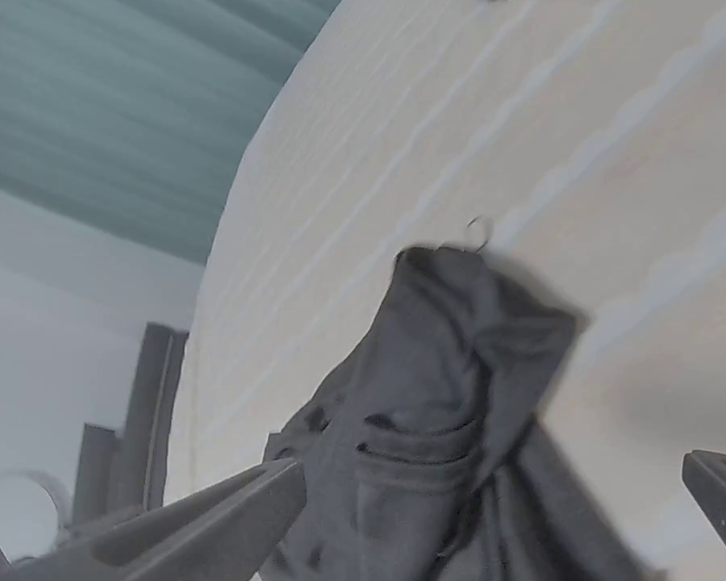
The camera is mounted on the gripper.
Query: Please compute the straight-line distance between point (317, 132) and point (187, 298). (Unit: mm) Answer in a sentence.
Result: I get 2286 millimeters.
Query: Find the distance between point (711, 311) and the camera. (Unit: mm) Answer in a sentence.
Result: It's roughly 105 millimeters from the lens.
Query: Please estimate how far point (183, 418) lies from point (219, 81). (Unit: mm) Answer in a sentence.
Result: The distance is about 1384 millimeters.
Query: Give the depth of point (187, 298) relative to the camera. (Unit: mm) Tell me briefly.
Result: Depth: 2656 millimeters.
